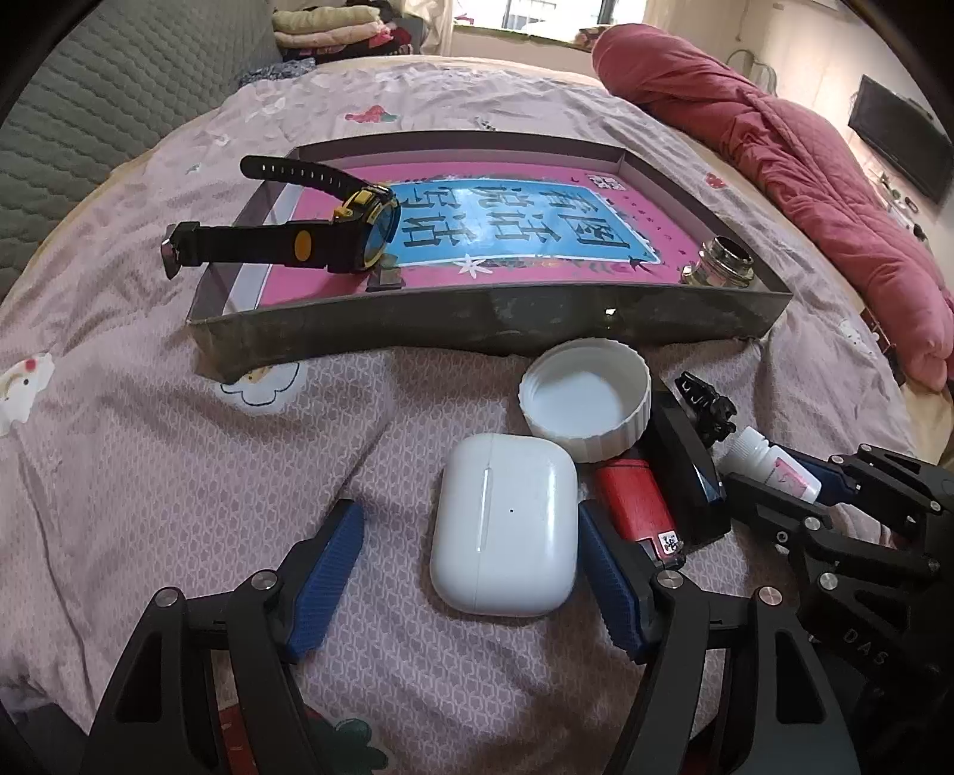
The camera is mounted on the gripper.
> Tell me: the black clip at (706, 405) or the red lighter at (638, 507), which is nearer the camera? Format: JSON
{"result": "red lighter"}
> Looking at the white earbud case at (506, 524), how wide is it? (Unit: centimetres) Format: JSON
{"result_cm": 4.2}
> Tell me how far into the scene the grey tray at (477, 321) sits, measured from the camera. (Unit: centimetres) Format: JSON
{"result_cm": 12.9}
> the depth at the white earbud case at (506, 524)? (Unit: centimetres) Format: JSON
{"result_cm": 10.1}
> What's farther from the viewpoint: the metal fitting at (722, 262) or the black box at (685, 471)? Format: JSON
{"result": "metal fitting"}
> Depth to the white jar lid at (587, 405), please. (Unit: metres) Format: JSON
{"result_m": 0.128}
